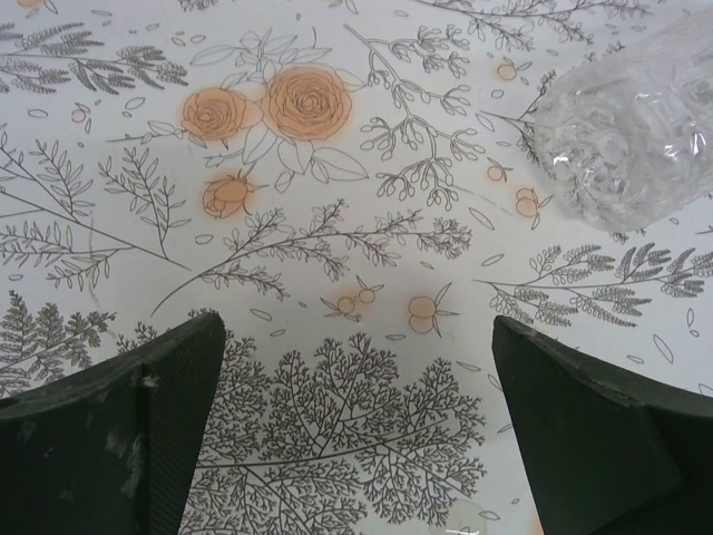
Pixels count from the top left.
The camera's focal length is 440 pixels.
Measured from the camera, the surface at (633, 21) is 22.3 cm away.
The surface at (633, 21) and the surface at (230, 416) are 27.0 cm apart.
The scene depth at the surface at (457, 445) is 16.4 cm.
